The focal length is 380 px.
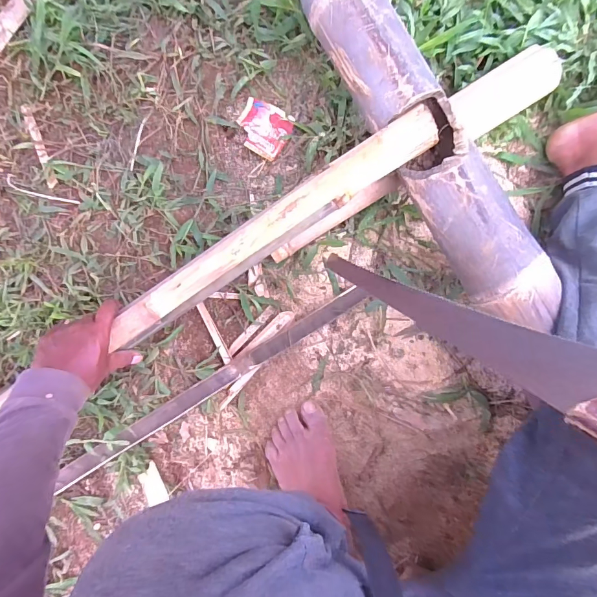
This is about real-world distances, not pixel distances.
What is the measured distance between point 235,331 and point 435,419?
331 mm

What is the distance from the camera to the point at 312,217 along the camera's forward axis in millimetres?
489

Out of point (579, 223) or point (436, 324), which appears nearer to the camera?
point (436, 324)

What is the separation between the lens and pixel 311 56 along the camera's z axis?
62.7 centimetres

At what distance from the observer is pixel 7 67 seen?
2.262 ft

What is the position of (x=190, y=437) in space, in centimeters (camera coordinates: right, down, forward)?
(-16.8, 21.6, 59.8)

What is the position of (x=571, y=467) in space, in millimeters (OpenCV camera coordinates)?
(282, 174, 397)

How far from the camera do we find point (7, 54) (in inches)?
27.25

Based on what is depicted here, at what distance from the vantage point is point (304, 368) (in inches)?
23.58

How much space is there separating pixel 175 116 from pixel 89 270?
0.952 ft

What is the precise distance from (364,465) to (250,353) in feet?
0.79

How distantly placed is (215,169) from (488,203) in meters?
0.42

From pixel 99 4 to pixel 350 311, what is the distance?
2.241ft

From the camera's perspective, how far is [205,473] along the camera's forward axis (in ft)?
1.95

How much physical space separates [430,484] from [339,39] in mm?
627

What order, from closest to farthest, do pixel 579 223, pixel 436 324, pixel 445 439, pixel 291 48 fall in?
pixel 436 324
pixel 579 223
pixel 445 439
pixel 291 48

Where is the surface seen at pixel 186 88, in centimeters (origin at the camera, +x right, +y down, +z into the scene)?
(-18.6, -35.0, 64.1)

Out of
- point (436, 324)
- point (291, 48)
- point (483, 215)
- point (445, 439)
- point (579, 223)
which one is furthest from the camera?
point (291, 48)

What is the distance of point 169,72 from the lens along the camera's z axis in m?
0.65

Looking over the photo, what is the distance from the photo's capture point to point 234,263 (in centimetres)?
48.9

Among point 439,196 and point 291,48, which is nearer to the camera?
point 439,196

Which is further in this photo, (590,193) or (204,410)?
(204,410)

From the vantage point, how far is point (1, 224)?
654mm
